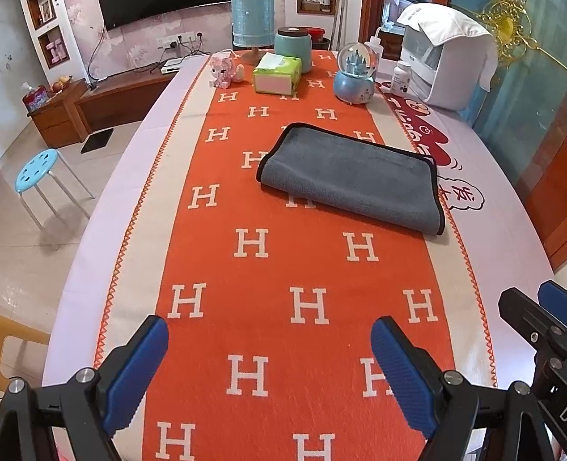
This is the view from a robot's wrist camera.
As for the blue stool located at [37, 172] and the white appliance located at [443, 62], the farther away is the blue stool.
The camera is separated from the pill bottle located at [403, 75] by sixty-two centimetres.
Between the grey towel located at [351, 177] and the tissue box located at [277, 73], the greater distance from the camera belongs to the tissue box.
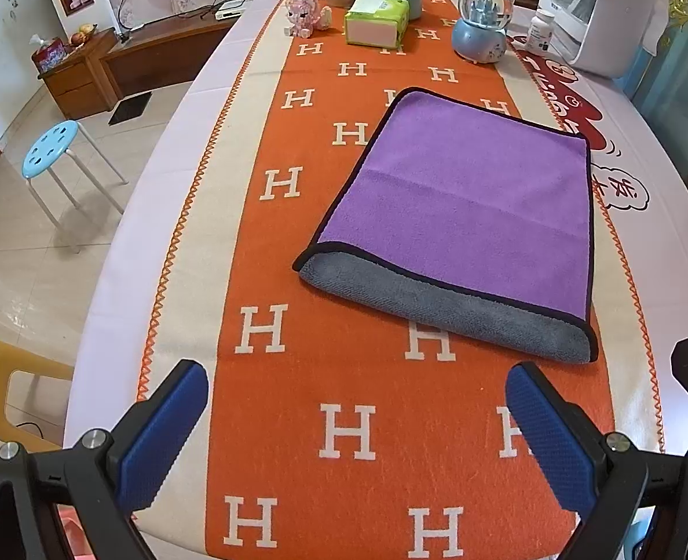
As for the green tissue box located at [377, 22] and point [68, 295], the farther away is point [68, 295].
The camera is separated from point [443, 109] by forty-four centimetres.
Between point [527, 22] and point [361, 142], the greater distance from the camera belongs to point [527, 22].
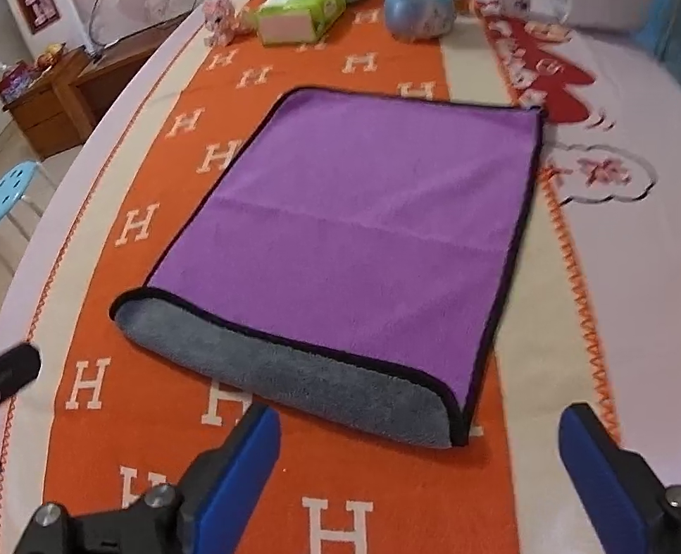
As for point [527, 44] and the small pink toy located at [221, 15], the farther away is the small pink toy located at [221, 15].
The camera is separated from point [145, 273] by thirty-eight centimetres.
Between point [395, 391] and point [438, 93], the greater distance from the camera belongs to point [438, 93].
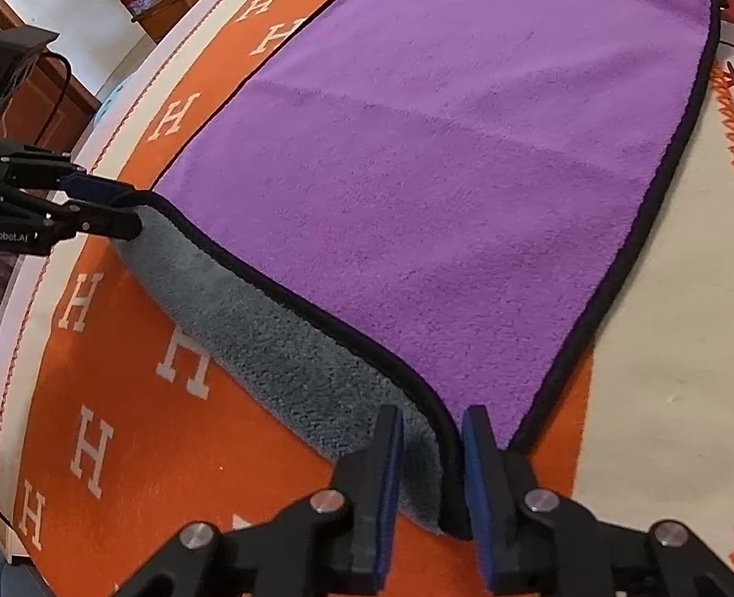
As for the towel located at [465, 139] and point [262, 517], the farther away is the towel located at [465, 139].
The camera is separated from point [728, 320] by twelve centimetres.
Between point [196, 77] and point [173, 415], the greater distance from the camera belongs to point [196, 77].
